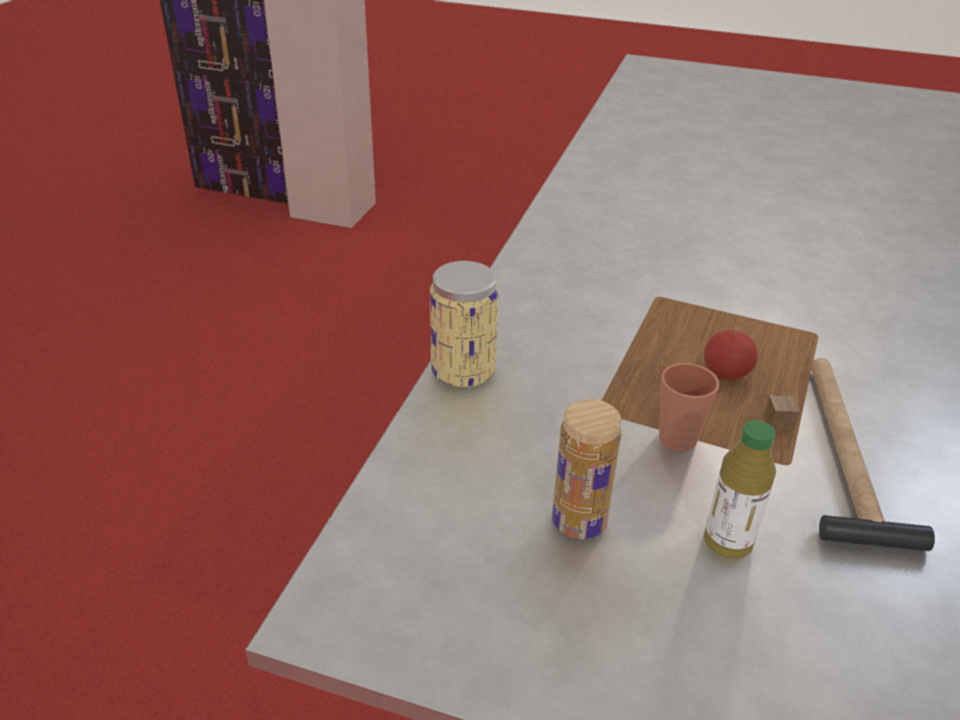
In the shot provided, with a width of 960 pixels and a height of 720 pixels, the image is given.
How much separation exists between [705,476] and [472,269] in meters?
0.378

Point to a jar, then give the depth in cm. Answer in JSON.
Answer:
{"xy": [463, 323], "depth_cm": 105.9}

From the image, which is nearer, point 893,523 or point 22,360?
point 893,523

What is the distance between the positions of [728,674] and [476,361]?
481mm

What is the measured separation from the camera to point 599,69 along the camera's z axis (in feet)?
14.693

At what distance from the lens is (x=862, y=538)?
0.905 m

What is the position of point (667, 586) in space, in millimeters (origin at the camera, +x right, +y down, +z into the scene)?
(190, 229, 869)

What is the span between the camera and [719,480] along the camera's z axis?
86.9cm

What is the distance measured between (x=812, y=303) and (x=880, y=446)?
32.5cm

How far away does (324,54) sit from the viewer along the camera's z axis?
2661mm

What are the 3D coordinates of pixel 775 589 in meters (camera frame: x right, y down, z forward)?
(0.299, 0.232, 0.869)

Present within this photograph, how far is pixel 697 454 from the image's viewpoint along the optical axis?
103.0 centimetres

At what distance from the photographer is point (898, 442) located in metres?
1.055

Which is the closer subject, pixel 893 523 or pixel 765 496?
pixel 765 496

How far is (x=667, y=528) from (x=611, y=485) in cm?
10.1

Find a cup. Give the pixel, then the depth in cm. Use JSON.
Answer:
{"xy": [682, 408], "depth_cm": 98.7}

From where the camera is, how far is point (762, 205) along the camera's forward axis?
158.1cm

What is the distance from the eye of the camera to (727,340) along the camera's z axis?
1117 mm

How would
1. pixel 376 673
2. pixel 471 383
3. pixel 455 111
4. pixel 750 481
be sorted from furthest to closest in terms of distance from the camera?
pixel 455 111, pixel 471 383, pixel 750 481, pixel 376 673
